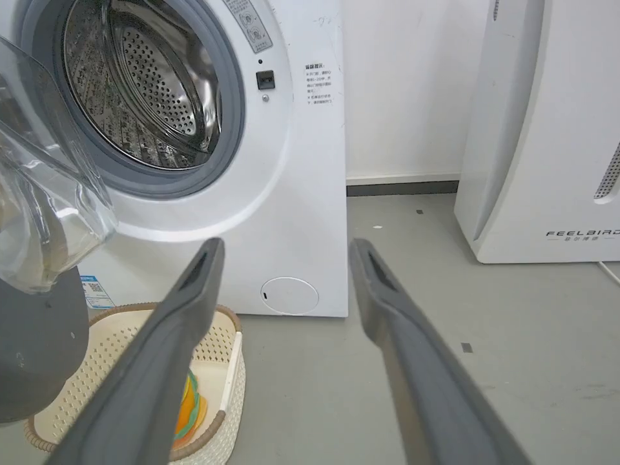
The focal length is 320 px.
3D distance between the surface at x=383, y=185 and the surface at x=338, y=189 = 58.9 centimetres.
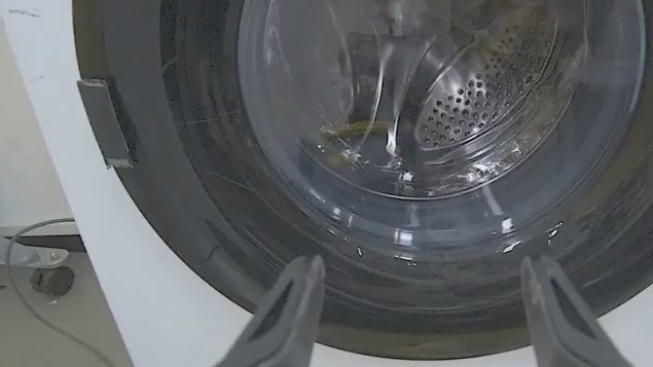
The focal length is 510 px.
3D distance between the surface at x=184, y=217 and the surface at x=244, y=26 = 14.9 centimetres.
